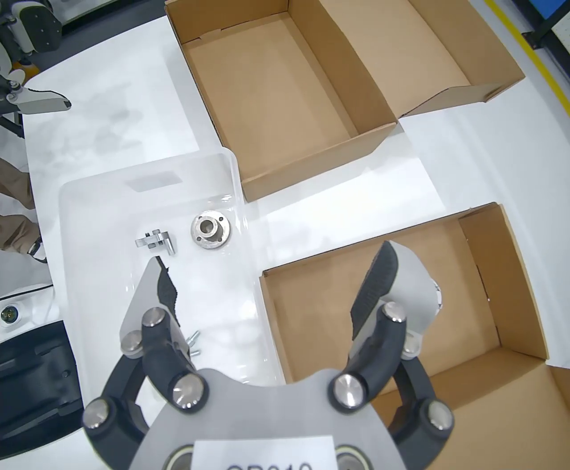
depth of the spot at pixel (282, 295) ... 295 mm.
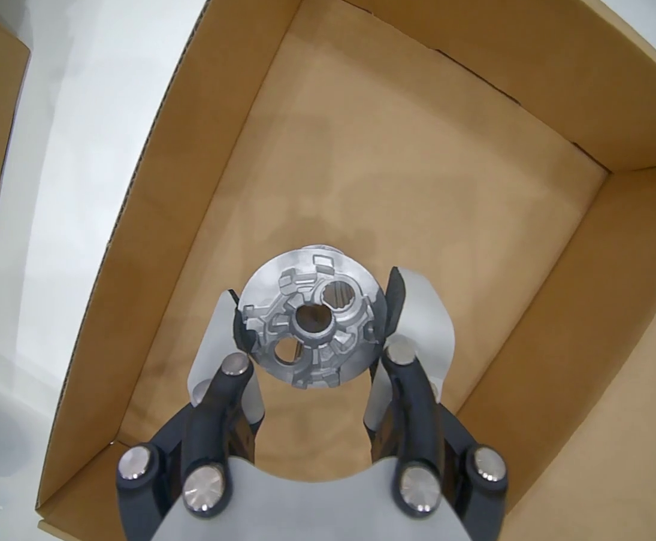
depth of the round metal hub @ (310, 334) ... 106 mm.
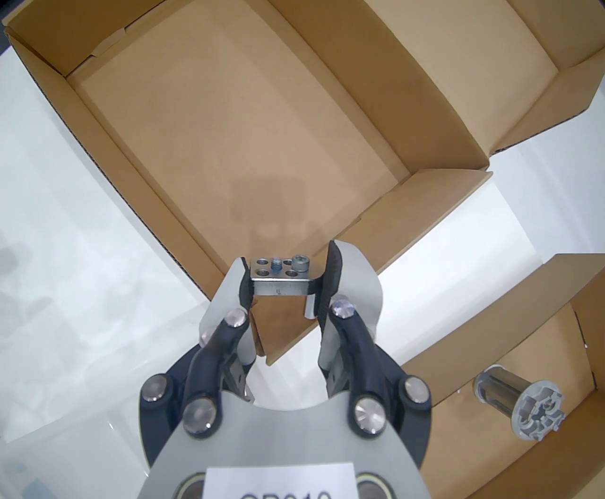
depth of the spot at pixel (97, 193) ... 207 mm.
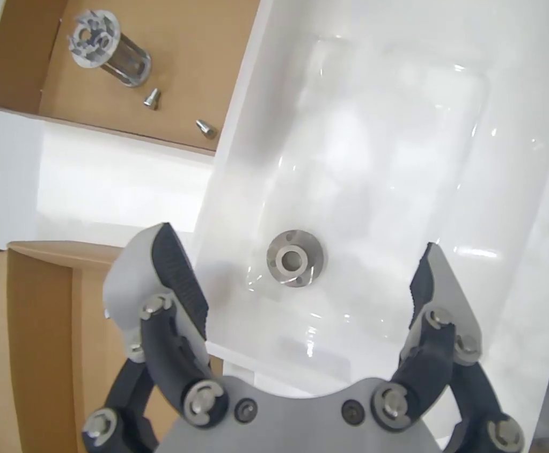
depth of the white tray @ (377, 82) ... 232 mm.
